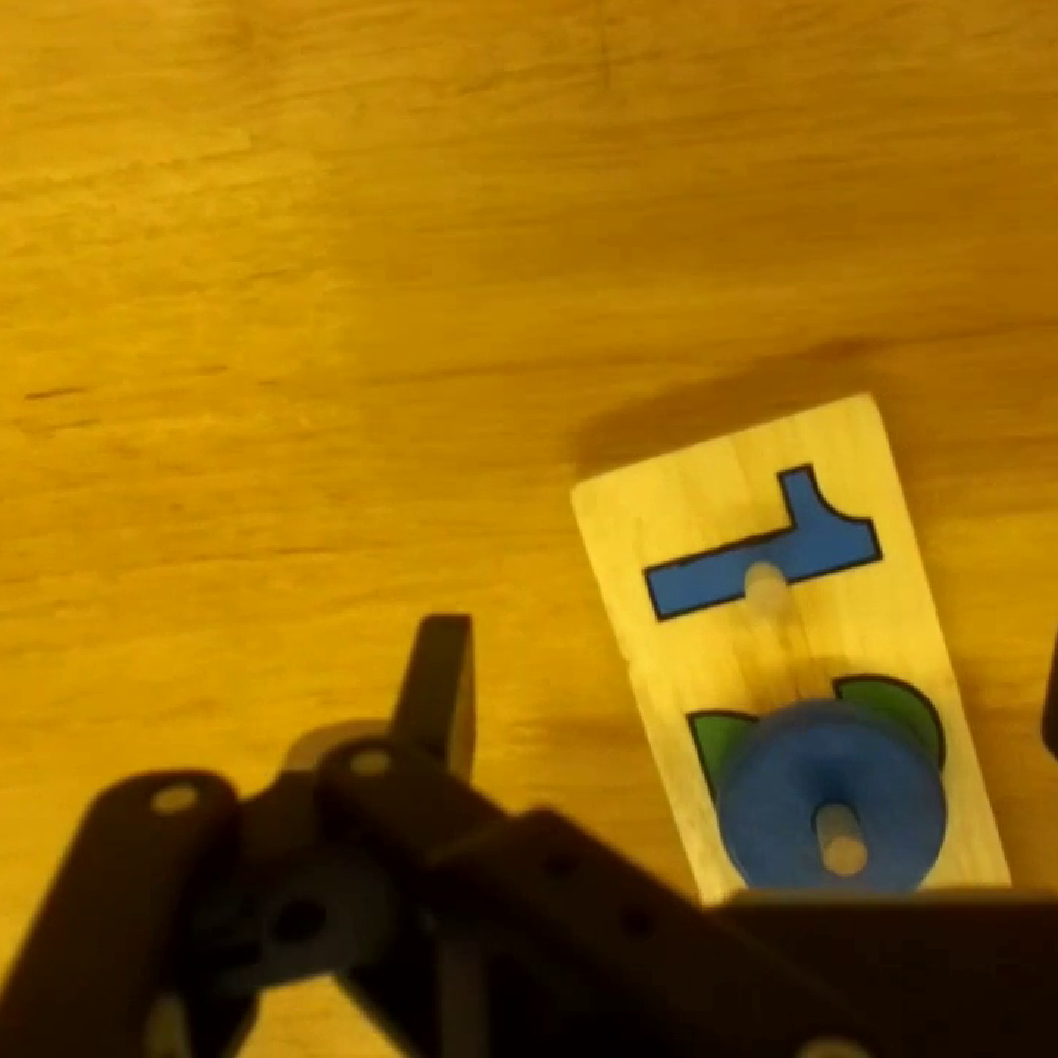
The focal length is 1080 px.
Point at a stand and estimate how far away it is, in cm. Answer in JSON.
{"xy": [689, 661], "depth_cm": 19.1}
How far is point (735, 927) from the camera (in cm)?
8.7
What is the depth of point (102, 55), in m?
0.190
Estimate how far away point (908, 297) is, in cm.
18.3
